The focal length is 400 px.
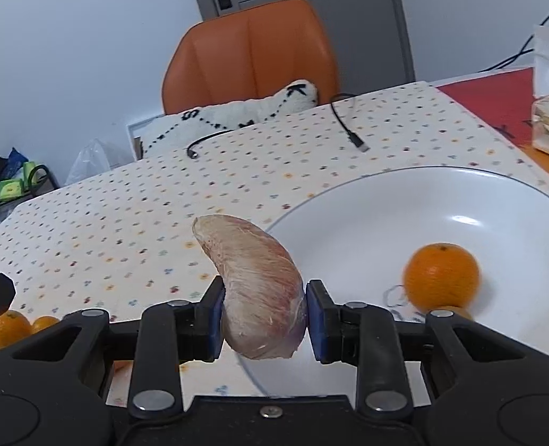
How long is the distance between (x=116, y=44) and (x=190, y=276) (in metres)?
1.613

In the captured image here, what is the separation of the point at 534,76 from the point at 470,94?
191 millimetres

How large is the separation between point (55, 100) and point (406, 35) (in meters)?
1.683

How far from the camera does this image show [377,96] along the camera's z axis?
20.94 inches

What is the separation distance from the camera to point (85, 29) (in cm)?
148.0

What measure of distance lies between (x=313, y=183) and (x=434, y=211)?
142mm

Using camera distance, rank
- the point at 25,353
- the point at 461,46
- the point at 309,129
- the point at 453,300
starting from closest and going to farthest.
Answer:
the point at 25,353 < the point at 453,300 < the point at 309,129 < the point at 461,46

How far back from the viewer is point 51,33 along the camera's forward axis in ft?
4.798

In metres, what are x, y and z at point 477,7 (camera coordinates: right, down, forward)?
(0.634, -0.655, 0.980)

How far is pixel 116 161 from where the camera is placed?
5.398 ft

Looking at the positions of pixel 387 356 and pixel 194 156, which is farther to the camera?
pixel 194 156

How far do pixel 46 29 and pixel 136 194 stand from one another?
1.553 meters

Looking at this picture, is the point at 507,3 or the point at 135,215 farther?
the point at 507,3

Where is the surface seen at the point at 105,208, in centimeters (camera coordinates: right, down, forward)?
(-21.3, -1.5, 47.0)

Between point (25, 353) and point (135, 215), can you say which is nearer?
point (25, 353)

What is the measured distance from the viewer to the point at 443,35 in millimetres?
1277

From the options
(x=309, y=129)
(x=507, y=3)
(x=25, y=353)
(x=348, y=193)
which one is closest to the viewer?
(x=25, y=353)

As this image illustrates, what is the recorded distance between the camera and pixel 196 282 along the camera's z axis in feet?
0.986

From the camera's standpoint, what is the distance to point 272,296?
120mm

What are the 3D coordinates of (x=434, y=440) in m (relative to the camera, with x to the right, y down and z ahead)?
(0.023, 0.032, 0.048)

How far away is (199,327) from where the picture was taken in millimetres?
99

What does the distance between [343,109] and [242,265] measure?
44.7 centimetres

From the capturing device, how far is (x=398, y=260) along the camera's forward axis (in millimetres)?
250
